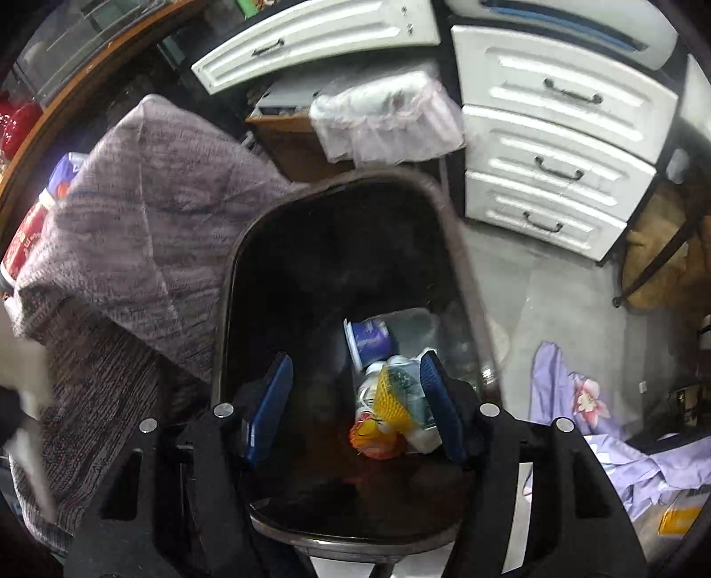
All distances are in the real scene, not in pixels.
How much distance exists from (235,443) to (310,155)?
96.4 centimetres

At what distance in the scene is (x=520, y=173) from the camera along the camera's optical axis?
1.590 feet

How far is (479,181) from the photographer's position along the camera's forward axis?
57.8cm

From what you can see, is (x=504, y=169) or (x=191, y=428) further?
(x=504, y=169)

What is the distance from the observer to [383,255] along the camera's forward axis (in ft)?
1.07

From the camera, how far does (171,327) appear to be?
0.16 metres

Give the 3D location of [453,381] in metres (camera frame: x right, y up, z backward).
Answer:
(0.036, -0.035, -0.093)

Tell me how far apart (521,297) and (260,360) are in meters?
0.67

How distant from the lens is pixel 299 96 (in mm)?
676

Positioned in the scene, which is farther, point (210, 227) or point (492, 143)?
point (492, 143)

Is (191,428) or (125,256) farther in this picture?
(125,256)

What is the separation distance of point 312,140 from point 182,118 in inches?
26.39

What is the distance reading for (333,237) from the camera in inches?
11.80

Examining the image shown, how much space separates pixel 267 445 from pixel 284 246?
0.24 meters

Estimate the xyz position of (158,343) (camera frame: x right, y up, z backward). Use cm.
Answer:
(-13.5, -3.8, -14.9)

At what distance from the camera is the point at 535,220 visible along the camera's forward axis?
0.57 meters

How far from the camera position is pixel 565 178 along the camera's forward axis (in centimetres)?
41.6

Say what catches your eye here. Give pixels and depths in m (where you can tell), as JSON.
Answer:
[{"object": "flower", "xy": [591, 400]}, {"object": "white bottle", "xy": [422, 434]}, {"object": "dark trash bin", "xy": [231, 285], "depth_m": 0.236}, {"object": "yellow net", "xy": [391, 396]}, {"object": "thin plastic bag", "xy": [387, 120], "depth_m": 0.505}, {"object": "grey-purple woven cloth", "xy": [133, 231], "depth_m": 0.149}]
